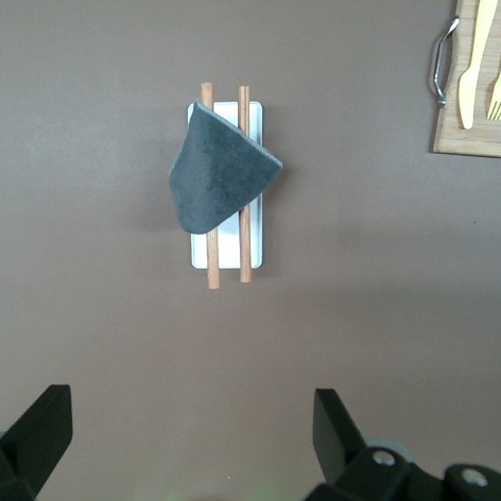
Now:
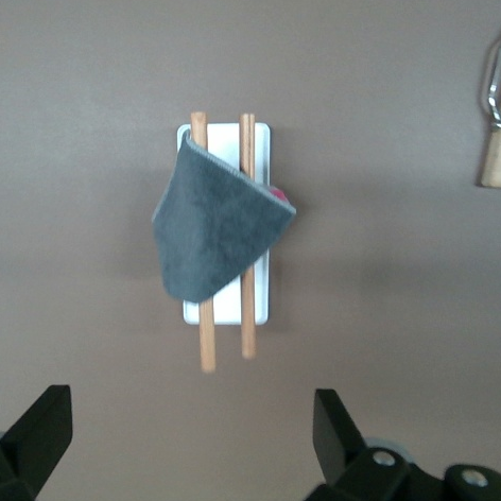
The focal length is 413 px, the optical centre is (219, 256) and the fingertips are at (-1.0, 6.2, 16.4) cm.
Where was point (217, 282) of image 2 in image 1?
[220, 214]
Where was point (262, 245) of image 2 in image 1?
[256, 188]
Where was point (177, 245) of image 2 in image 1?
[190, 187]
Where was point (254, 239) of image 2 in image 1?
[249, 182]
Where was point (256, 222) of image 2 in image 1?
[251, 170]
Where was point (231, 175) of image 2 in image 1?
[232, 130]
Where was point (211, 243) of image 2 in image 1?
[216, 182]
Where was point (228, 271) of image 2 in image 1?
[229, 205]
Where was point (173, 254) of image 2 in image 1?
[186, 195]
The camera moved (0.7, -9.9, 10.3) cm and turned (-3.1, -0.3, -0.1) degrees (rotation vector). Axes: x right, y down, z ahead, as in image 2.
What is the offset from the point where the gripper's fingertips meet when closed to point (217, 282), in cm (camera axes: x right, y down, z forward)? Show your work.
Match in image 1: (220, 214)
Lens distortion: small
Corrected for the turn = (220, 214) rotated by (3.1, 0.3, 0.1) degrees = (222, 191)
Shift in y = 191 − 282 = -91 px
Pixels from centre = 191 − 256 = -65 px
Depth = (focal length × move down − pixels from centre × move ahead) ÷ shift = (413 × (-9.9) − (-65) × 10.3) ÷ (-91) = (-4088.7 − (-669.5)) ÷ (-91) = -3419.2 ÷ (-91) = 37.6 cm
Right of the camera = (x − centre x) × depth ÷ focal length = (217 − 219) × 37.6 ÷ 413 = -0.2 cm
Down from the camera = (y − centre y) × depth ÷ focal length = (282 − 256) × 37.6 ÷ 413 = 2.4 cm
From the fingertips = (right, down, depth) − fingertips = (-0.2, 2.4, 37.6) − (-1.0, 6.2, 16.4) = (0.8, -3.8, 21.2) cm
Between the fingers? no
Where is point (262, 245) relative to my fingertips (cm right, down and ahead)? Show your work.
Match in image 1: (256, 188)
Lens distortion: small
Corrected for the turn = (256, 188) rotated by (3.1, 0.3, 0.1) degrees = (259, 165)
Shift in y = 165 − 245 = -80 px
Pixels from centre = 165 − 256 = -91 px
Depth = (focal length × move down − pixels from centre × move ahead) ÷ shift = (413 × (-9.9) − (-91) × 10.3) ÷ (-80) = (-4088.7 − (-937.3)) ÷ (-80) = -3151.4 ÷ (-80) = 39.4 cm
Right of the camera = (x − centre x) × depth ÷ focal length = (262 − 219) × 39.4 ÷ 413 = 4.1 cm
Down from the camera = (y − centre y) × depth ÷ focal length = (245 − 256) × 39.4 ÷ 413 = -1.0 cm
From the fingertips = (right, down, depth) − fingertips = (4.1, -1.0, 39.4) − (-1.0, 6.2, 16.4) = (5.1, -7.2, 23.0) cm
Between the fingers? no
